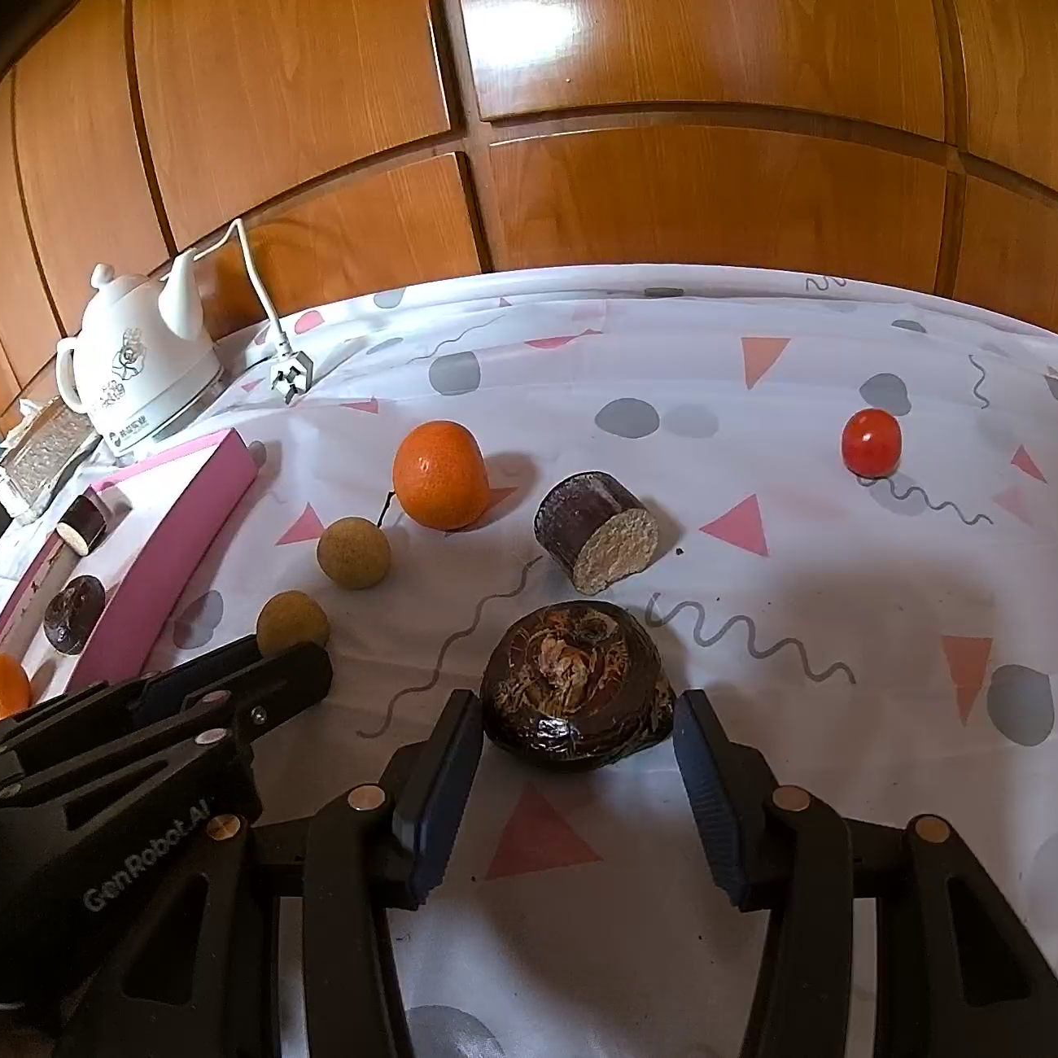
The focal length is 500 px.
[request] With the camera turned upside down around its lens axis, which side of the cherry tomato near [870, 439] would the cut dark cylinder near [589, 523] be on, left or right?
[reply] right
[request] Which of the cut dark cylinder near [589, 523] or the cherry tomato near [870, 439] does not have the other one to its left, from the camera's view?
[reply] the cut dark cylinder
